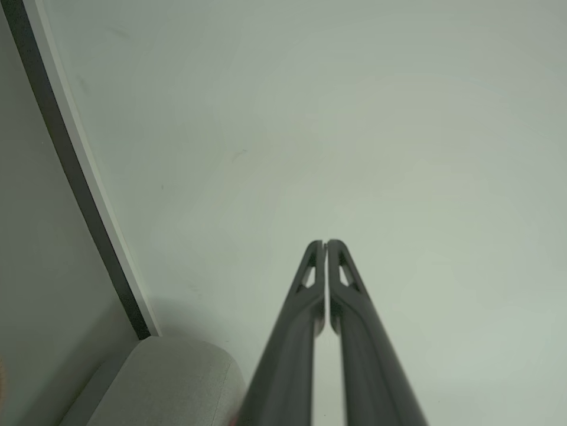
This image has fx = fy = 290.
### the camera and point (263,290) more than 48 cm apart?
Yes

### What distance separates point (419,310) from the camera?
About 72.8 cm

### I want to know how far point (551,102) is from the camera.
About 47.4 cm

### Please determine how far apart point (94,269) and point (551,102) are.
About 103.2 cm

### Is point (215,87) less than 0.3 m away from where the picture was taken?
No

